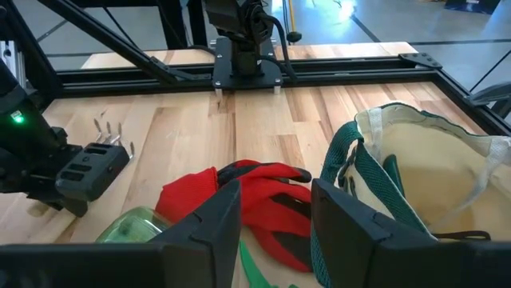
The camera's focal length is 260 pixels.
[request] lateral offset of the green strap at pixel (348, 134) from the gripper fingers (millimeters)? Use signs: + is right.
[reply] 58
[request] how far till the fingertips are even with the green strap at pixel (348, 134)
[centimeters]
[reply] 8.0
